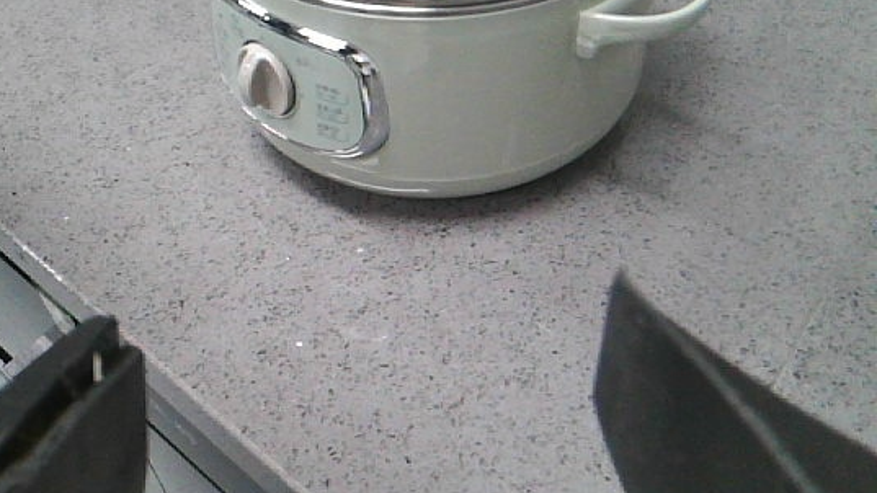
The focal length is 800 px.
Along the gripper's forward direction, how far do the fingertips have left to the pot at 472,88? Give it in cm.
25.8

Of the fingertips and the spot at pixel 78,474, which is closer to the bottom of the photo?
the spot at pixel 78,474

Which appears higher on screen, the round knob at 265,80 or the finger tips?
the round knob at 265,80

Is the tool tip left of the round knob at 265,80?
no

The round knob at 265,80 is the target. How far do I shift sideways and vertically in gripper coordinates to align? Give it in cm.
left by 4.7 / down by 3.8

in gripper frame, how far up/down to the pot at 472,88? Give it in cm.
down by 3.3

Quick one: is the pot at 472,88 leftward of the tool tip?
no

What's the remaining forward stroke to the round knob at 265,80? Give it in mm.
288

